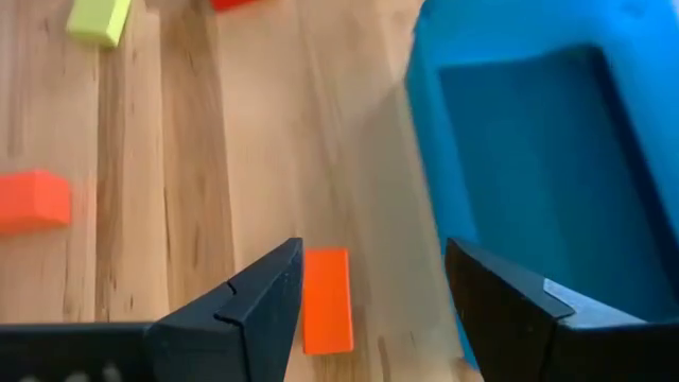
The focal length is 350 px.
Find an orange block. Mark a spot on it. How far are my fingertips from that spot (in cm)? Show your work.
Where the fingertips would meet: pixel (378, 250), depth ≈ 10.9 cm
Orange block: pixel (326, 296), depth ≈ 20.2 cm
Forward = object depth - fingertip depth = 20.2 - 10.9 = 9.3 cm
Right of the fingertips ≈ -2.2 cm
Down from the fingertips ≈ 4.3 cm
Distance = √(forward² + right² + down²) = √(9.3² + (-2.2)² + 4.3²) = 10.5 cm
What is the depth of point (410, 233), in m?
0.25
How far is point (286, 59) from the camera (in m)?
0.27
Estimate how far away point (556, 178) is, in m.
0.27
